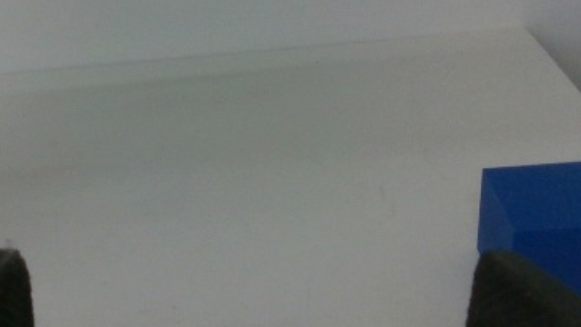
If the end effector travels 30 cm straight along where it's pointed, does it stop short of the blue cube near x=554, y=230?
No.

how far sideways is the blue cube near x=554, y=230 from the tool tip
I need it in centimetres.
13.8 cm to the right.

